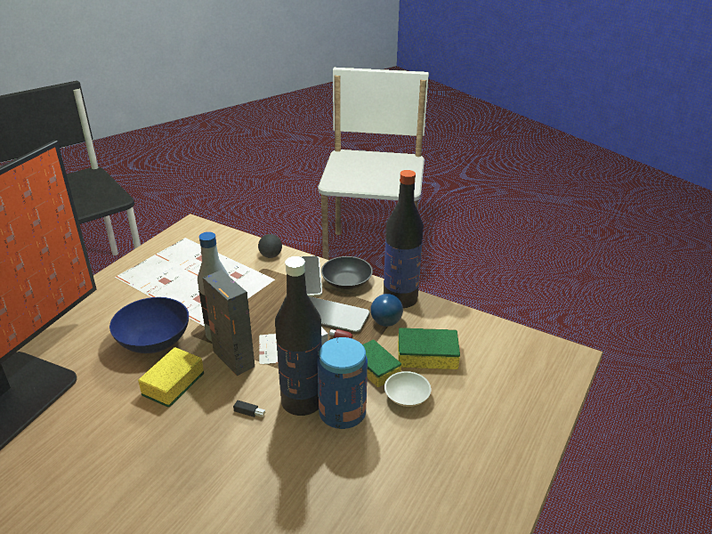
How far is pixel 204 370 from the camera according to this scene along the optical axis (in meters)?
1.26

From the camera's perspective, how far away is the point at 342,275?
1511 mm

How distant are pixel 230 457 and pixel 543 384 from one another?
1.912 feet

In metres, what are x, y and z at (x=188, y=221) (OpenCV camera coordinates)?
(-0.433, -0.118, 1.712)

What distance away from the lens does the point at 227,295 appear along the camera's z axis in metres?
1.16

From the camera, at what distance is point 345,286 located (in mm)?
1437

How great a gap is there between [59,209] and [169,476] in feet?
1.69

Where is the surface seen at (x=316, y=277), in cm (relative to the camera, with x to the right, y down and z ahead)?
(-8.9, 2.3, 149.7)

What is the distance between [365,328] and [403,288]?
4.64 inches

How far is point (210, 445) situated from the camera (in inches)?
43.69

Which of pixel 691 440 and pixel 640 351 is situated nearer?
pixel 691 440

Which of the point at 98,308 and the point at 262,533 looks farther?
the point at 98,308

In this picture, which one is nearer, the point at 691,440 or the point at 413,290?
the point at 413,290

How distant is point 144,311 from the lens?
1.36 meters

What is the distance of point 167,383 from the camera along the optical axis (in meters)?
1.17

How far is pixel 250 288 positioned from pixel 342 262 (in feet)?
0.71

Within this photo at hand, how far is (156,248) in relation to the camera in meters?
1.60
